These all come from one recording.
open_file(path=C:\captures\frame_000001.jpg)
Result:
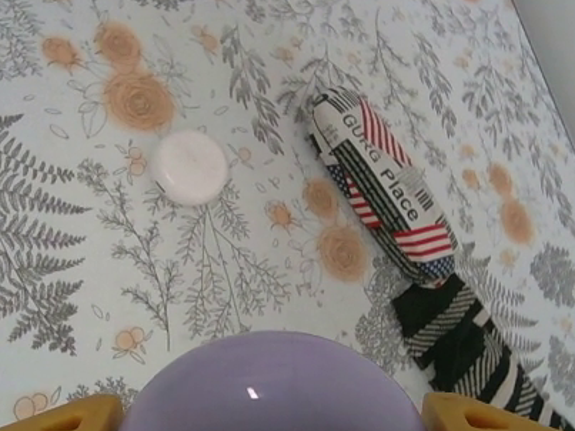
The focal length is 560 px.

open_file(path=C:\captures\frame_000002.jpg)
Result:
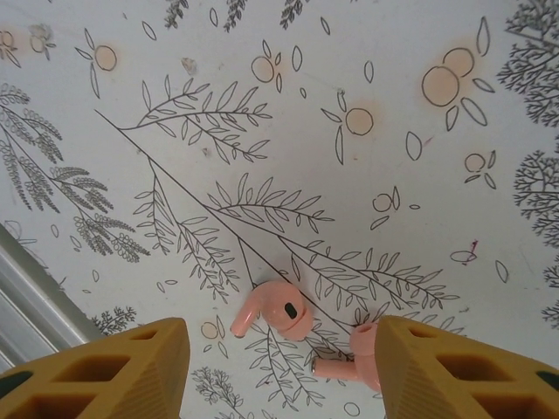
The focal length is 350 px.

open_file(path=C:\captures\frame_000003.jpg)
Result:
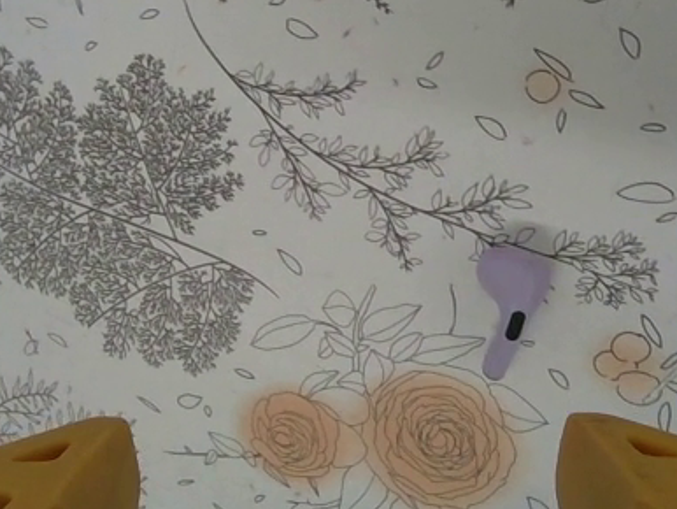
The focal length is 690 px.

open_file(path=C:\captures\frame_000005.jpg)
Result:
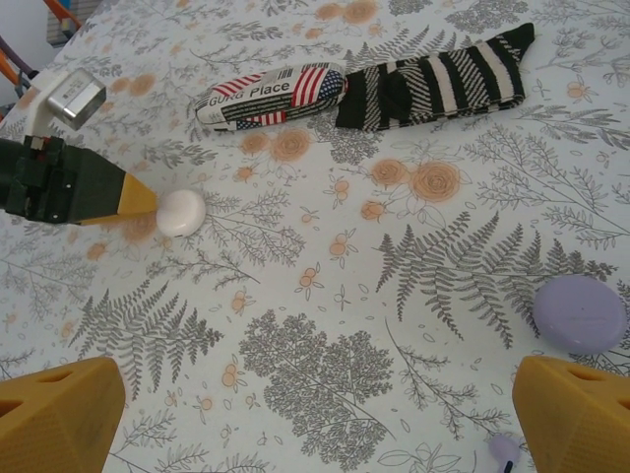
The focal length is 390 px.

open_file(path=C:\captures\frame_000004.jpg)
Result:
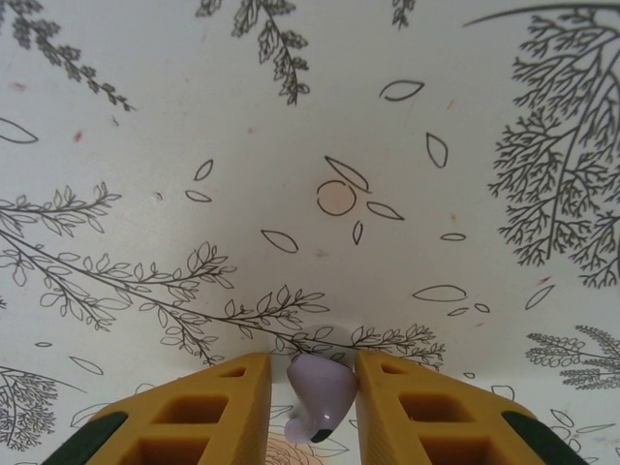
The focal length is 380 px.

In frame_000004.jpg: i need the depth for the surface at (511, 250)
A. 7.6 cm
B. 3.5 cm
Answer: A. 7.6 cm
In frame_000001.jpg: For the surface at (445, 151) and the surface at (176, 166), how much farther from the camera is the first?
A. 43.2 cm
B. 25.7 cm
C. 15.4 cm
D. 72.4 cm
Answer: C. 15.4 cm
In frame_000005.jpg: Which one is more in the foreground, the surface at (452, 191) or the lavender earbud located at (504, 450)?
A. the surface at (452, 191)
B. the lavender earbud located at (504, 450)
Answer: B. the lavender earbud located at (504, 450)
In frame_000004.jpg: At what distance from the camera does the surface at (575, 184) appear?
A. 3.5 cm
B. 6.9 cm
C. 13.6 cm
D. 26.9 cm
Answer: B. 6.9 cm
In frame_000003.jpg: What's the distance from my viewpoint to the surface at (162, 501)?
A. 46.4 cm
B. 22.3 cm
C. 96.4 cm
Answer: B. 22.3 cm
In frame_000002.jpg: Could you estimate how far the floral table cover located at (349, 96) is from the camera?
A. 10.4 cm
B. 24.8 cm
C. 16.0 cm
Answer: A. 10.4 cm
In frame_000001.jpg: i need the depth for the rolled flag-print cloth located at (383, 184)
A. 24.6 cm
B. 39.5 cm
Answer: B. 39.5 cm
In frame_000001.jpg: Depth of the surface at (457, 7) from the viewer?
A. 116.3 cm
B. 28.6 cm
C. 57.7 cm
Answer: C. 57.7 cm
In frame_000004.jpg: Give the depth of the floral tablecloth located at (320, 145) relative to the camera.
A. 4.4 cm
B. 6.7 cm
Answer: B. 6.7 cm
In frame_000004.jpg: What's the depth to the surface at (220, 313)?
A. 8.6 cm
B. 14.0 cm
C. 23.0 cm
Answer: A. 8.6 cm
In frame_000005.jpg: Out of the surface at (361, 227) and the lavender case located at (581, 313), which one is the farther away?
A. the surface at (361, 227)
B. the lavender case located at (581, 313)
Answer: A. the surface at (361, 227)
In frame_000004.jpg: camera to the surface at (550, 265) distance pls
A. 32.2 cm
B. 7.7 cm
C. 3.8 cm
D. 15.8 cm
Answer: B. 7.7 cm
